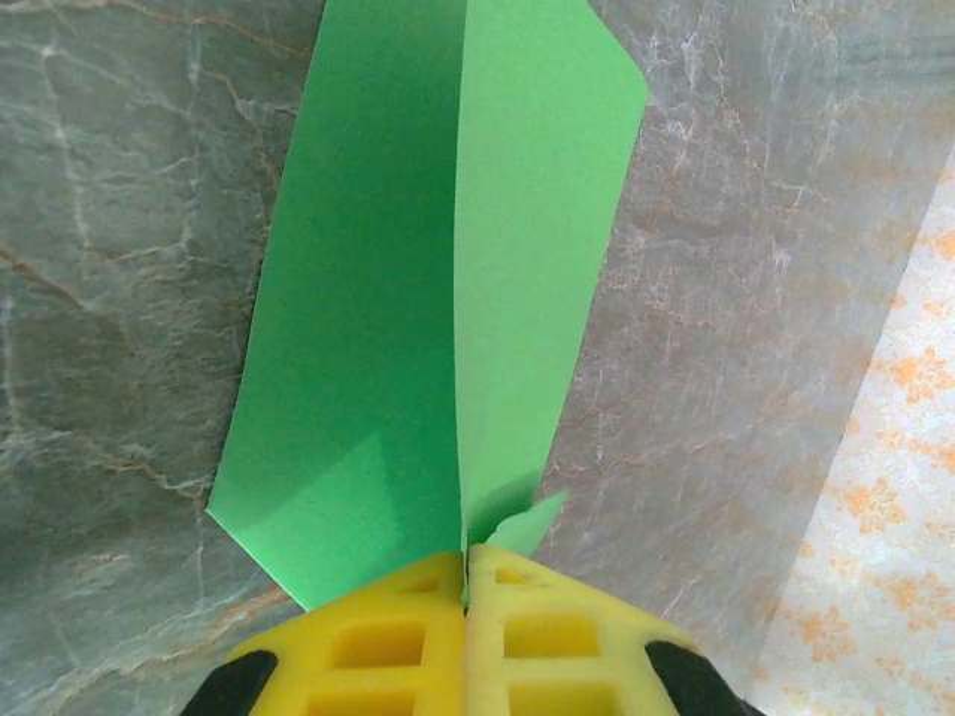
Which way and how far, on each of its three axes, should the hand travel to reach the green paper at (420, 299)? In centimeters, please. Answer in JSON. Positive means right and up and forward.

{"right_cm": -1.1, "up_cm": 3.3, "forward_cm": 3.8}

